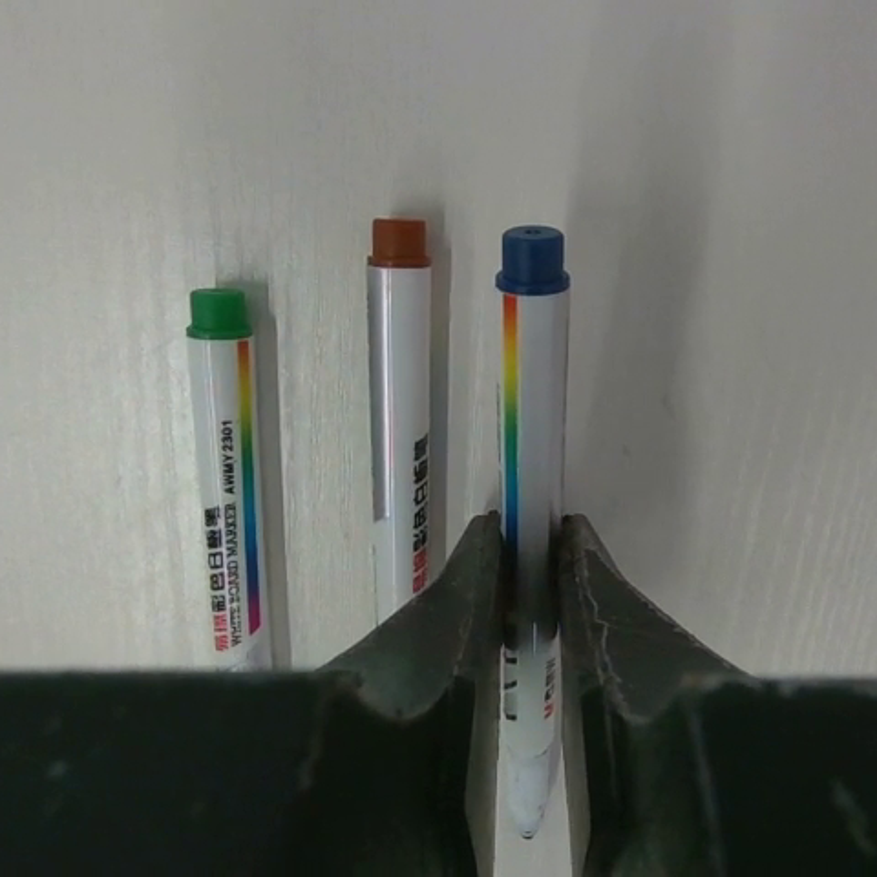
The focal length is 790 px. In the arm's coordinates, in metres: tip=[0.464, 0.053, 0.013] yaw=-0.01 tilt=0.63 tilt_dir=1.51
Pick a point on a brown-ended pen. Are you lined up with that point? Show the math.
Brown-ended pen: pixel (399, 410)
Going straight down, the gripper lands at: (531, 520)
Gap right in the image ~ -0.023 m
Gap up in the image ~ 0.025 m
Image right, in the arm's axes = (cos(yaw), sin(yaw)) = (cos(-0.01), sin(-0.01)) = (1.000, -0.010)
Image up, in the arm's axes = (-sin(yaw), cos(yaw)) = (0.010, 1.000)
Move = gap right * image right + gap up * image up = -0.023 * (1.000, -0.010) + 0.025 * (0.010, 1.000) = (-0.023, 0.025) m
Goal = tip + move = (0.464, 0.053) + (-0.023, 0.025) = (0.441, 0.078) m
Length of the move = sqrt((-0.023)**2 + 0.025**2) = 0.034 m
Lined up (within 0.02 m)? 0.034 >= 0.02, so no
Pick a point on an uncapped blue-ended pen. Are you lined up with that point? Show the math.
Uncapped blue-ended pen: pixel (534, 404)
Going straight down, the gripper lands at: (531, 520)
Gap right in the image ~ 0.000 m
Gap up in the image ~ 0.029 m
Image right, in the arm's axes = (cos(yaw), sin(yaw)) = (cos(-0.01), sin(-0.01)) = (1.000, -0.010)
Image up, in the arm's axes = (-sin(yaw), cos(yaw)) = (0.010, 1.000)
Move = gap right * image right + gap up * image up = 0.000 * (1.000, -0.010) + 0.029 * (0.010, 1.000) = (0.000, 0.029) m
Goal = tip + move = (0.464, 0.053) + (0.000, 0.029) = (0.464, 0.082) m
Length of the move = sqrt(0.000**2 + 0.029**2) = 0.029 m
Lined up (within 0.02 m)? 0.029 >= 0.02, so no
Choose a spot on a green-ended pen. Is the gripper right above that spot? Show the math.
Green-ended pen: pixel (221, 483)
Going straight down, the gripper lands at: (531, 520)
Gap right in the image ~ -0.056 m
Gap up in the image ~ 0.011 m
Image right, in the arm's axes = (cos(yaw), sin(yaw)) = (cos(-0.01), sin(-0.01)) = (1.000, -0.010)
Image up, in the arm's axes = (-sin(yaw), cos(yaw)) = (0.010, 1.000)
Move = gap right * image right + gap up * image up = -0.056 * (1.000, -0.010) + 0.011 * (0.010, 1.000) = (-0.056, 0.012) m
Goal = tip + move = (0.464, 0.053) + (-0.056, 0.012) = (0.408, 0.065) m
Length of the move = sqrt((-0.056)**2 + 0.012**2) = 0.057 m
Lined up (within 0.02 m)? 0.057 >= 0.02, so no
